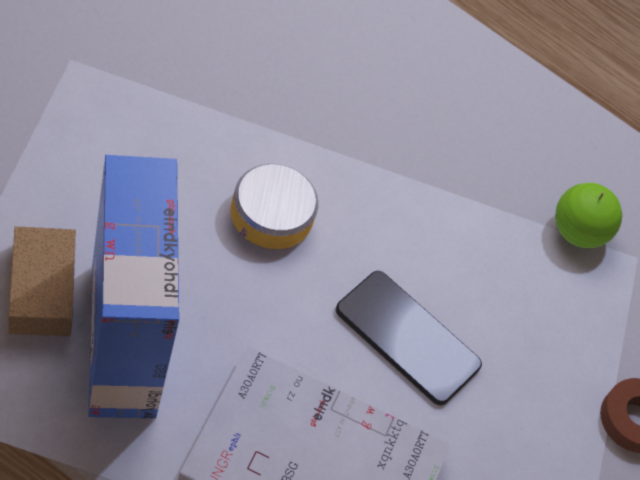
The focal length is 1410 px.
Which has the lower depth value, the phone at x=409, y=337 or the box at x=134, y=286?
the box

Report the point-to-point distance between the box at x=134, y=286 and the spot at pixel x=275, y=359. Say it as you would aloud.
twenty-two centimetres

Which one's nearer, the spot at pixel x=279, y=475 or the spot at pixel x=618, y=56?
the spot at pixel x=279, y=475

